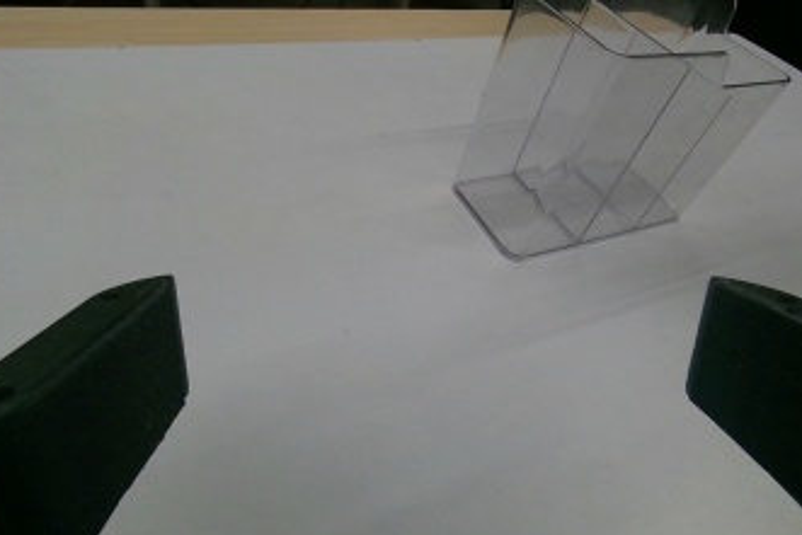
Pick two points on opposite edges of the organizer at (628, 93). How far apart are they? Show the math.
True span ≈ 13.1 cm
Edge pixels: (473, 129), (747, 129)
Span in pixels = 747 − 473 = 274 px
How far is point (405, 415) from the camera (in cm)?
18.4
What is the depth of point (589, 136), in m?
0.202
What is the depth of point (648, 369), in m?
0.221
